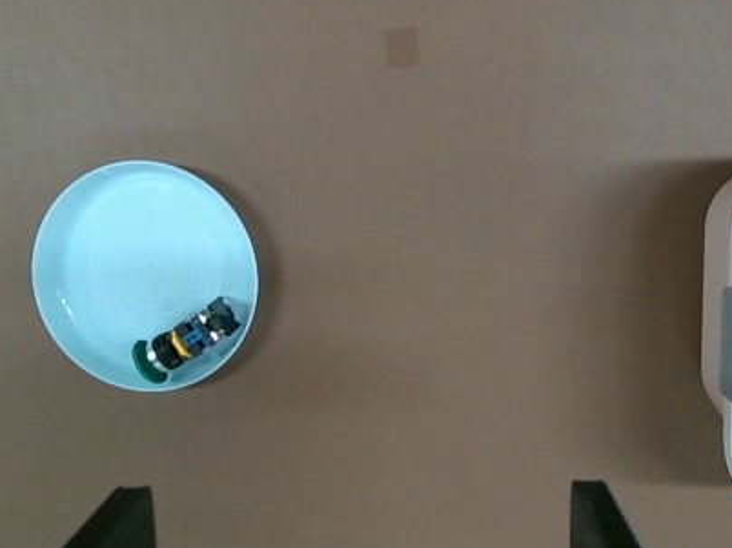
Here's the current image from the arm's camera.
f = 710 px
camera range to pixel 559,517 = 57 centimeters
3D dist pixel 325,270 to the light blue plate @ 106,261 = 18 centimeters
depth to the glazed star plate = not visible
